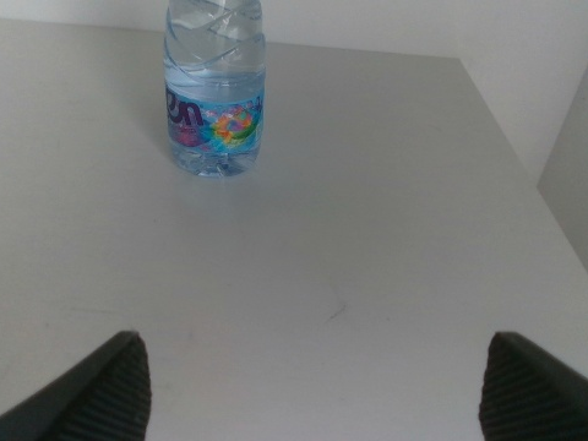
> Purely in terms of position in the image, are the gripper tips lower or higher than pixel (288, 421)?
Higher.
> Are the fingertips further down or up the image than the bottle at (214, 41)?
Down.
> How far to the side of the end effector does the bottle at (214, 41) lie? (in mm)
Left: 51 millimeters.
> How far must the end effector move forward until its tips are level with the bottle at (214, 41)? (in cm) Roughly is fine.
About 24 centimeters.
